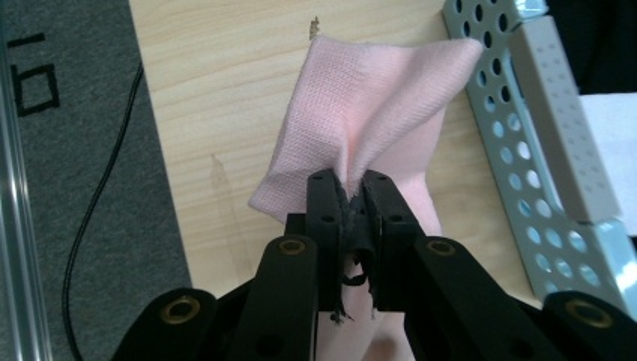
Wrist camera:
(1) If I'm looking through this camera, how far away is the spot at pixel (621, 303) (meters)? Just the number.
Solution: 0.124
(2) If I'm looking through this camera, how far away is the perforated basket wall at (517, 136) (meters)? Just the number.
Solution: 0.164
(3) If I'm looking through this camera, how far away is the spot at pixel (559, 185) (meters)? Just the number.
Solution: 0.126
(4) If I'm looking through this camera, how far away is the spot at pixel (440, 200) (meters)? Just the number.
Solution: 0.200
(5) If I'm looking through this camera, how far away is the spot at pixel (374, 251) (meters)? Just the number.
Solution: 0.082
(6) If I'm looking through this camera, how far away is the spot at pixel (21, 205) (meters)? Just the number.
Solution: 0.830
